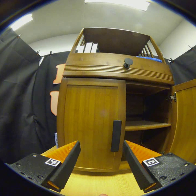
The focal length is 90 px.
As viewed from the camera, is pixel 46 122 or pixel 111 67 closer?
pixel 111 67

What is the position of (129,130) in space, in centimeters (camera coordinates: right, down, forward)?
(13.0, 15.1, 31.8)

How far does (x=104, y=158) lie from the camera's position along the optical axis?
28.8cm

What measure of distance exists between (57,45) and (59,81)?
3.660ft

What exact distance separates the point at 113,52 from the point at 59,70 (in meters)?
0.656

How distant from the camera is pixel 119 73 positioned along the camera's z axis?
339 mm

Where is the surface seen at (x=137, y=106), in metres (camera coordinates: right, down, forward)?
(0.324, 0.083, 0.663)

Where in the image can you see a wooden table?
(97,185)

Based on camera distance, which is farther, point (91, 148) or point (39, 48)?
point (39, 48)

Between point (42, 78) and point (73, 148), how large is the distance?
107.6 centimetres

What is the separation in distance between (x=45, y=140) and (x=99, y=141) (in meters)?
0.923

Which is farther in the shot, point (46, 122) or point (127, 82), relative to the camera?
point (46, 122)

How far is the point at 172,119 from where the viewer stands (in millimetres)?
303

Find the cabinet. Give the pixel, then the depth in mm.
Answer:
(116, 68), 346 mm

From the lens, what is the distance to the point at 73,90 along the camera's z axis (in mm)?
338

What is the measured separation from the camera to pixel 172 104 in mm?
317

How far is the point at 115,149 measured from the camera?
0.875 feet

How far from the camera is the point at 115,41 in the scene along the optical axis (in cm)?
65.7

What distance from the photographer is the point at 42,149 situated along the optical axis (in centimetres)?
71.3
